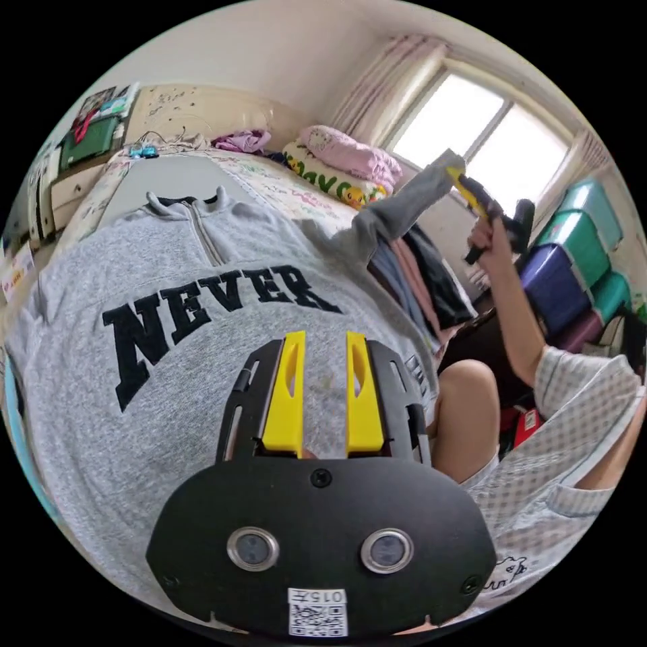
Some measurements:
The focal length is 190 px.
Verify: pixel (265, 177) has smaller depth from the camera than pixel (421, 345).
No
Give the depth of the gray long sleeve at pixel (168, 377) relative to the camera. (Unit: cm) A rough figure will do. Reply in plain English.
Approximately 17cm.
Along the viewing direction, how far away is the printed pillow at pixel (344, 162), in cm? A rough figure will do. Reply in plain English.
That's 111cm.
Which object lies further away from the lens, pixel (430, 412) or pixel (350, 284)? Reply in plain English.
Pixel (350, 284), it's more distant.
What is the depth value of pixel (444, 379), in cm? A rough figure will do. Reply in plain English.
Estimated at 42cm.
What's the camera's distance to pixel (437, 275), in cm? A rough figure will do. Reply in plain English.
That's 49cm.
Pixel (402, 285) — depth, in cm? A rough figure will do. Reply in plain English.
52cm.
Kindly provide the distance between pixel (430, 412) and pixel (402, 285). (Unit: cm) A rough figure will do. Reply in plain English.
About 35cm, straight-line.
